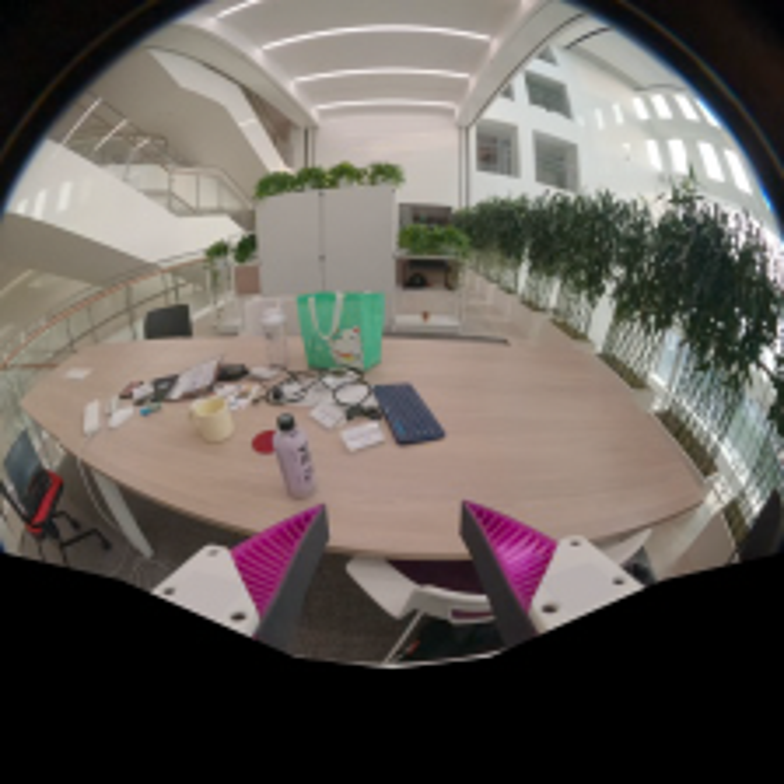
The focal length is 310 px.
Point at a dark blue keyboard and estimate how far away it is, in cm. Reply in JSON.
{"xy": [411, 421], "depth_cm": 78.7}
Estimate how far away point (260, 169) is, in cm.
517.9
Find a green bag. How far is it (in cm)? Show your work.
Pixel: (337, 327)
Opposite edges: (341, 295), (341, 365)
Apparent size = 365 - 295 = 70 px
Actual size: about 23.6 cm
Depth = focal length * actual size / apparent size = 310 * 23.6 / 70 = 104.5 cm
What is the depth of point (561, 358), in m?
1.253
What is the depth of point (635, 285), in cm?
170.9
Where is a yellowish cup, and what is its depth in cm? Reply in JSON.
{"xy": [215, 421], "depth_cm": 67.1}
